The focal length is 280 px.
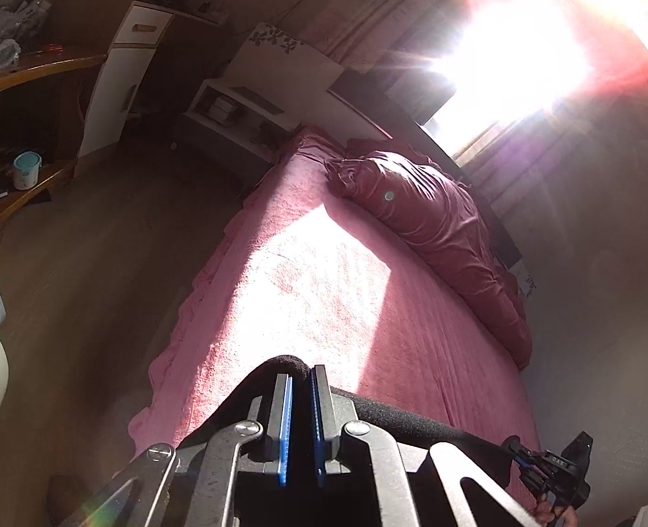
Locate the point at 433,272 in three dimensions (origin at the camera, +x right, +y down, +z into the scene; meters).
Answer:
(0.458, 0.032, 1.131)

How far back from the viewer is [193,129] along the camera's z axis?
123.0 centimetres

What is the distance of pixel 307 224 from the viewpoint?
67.1 centimetres

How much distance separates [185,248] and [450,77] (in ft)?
5.86

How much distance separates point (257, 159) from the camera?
1345 millimetres

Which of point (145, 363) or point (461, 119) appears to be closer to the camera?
point (145, 363)

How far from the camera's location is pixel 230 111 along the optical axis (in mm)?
1306

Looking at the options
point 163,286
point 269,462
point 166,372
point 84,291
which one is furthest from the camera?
point 163,286

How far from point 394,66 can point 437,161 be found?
0.66m

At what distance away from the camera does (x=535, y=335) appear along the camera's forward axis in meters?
2.06

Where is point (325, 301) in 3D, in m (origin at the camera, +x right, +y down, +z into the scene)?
(0.002, 0.069, 0.518)

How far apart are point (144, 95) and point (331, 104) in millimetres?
1157

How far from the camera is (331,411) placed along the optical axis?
0.298ft

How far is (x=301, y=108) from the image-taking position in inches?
58.77

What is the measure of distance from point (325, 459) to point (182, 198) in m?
1.32

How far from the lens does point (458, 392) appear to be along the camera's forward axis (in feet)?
2.09

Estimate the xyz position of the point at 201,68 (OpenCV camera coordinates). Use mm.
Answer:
(-686, -1194, 1292)

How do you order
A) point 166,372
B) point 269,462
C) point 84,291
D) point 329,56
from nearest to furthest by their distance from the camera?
point 269,462, point 166,372, point 84,291, point 329,56

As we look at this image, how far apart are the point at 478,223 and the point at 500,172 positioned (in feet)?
2.60

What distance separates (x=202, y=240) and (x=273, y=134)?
747 millimetres

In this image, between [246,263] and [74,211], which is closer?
[246,263]

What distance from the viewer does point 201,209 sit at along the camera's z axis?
47.24 inches

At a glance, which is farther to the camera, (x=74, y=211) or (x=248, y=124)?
(x=248, y=124)
